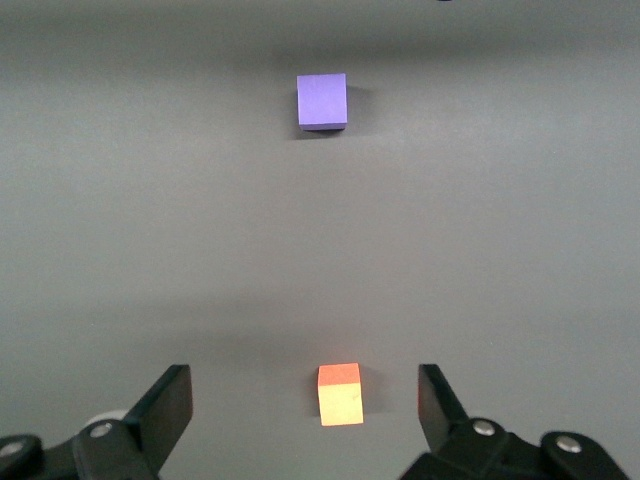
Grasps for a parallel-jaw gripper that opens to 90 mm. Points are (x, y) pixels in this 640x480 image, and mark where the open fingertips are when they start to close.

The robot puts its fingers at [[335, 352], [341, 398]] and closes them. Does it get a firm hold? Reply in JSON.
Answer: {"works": false, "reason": "finger_hits_object"}

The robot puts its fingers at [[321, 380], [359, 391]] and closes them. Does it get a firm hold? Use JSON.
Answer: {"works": false, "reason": "finger_hits_object"}

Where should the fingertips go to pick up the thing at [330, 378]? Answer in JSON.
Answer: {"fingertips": [[314, 394], [366, 391]]}

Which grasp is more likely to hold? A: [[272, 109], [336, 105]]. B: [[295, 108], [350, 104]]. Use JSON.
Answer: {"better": "B", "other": "finger_hits_object"}

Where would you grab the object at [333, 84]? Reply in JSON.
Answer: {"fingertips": [[292, 105], [353, 104]]}

